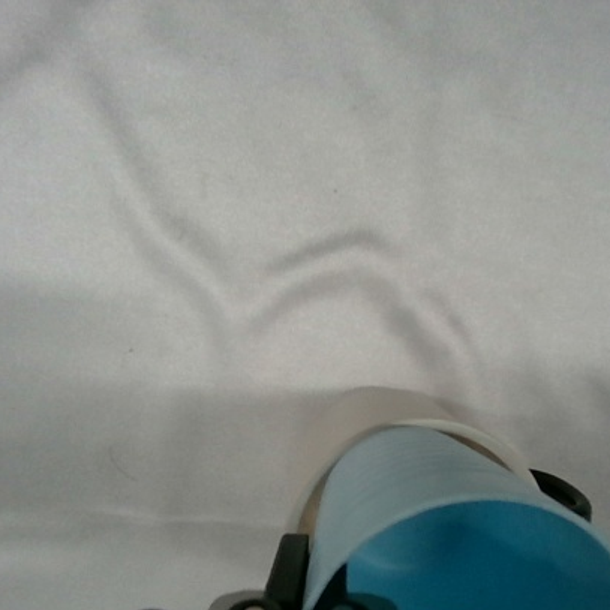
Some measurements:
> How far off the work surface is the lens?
10.7 inches
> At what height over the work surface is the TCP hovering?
4.6 inches
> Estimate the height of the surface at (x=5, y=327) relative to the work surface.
0.0 inches
